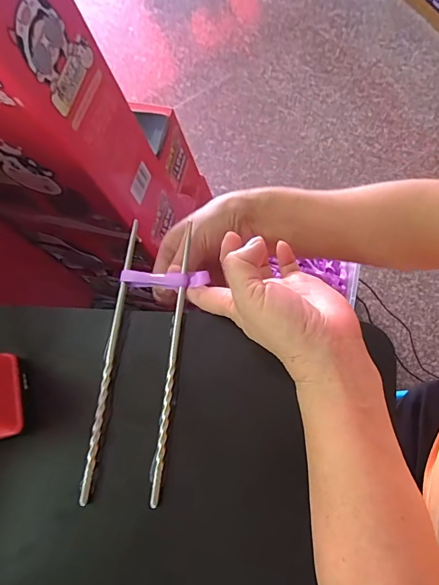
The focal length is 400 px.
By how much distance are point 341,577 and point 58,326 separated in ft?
0.920

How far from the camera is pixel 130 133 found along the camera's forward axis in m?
0.528

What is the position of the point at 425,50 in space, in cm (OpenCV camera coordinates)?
(75.8, -83.9, 144.3)

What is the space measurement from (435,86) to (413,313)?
830 millimetres

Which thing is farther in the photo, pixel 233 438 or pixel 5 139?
pixel 5 139

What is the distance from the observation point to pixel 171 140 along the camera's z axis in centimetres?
66.5

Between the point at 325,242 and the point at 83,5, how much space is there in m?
1.776

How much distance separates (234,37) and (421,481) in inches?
65.83

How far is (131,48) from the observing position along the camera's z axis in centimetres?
170.5

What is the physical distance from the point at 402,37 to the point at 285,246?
61.93 inches

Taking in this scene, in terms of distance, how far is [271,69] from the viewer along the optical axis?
1.520m

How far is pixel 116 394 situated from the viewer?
1.029 feet

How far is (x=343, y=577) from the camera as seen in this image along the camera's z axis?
0.185 meters

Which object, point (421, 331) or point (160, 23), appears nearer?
point (421, 331)

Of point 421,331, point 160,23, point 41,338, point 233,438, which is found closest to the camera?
point 233,438

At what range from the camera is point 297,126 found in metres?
1.392

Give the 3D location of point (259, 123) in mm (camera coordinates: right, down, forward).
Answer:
(164, -531, 1431)

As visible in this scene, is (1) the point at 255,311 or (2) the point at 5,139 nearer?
(1) the point at 255,311

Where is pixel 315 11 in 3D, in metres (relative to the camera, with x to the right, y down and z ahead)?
(0.389, -0.992, 1.602)

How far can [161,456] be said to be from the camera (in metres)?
0.284

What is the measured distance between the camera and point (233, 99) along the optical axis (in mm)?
1496

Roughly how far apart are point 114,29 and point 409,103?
3.609ft

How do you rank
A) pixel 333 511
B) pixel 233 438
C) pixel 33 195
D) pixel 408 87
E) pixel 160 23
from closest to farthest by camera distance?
pixel 333 511 < pixel 233 438 < pixel 33 195 < pixel 408 87 < pixel 160 23
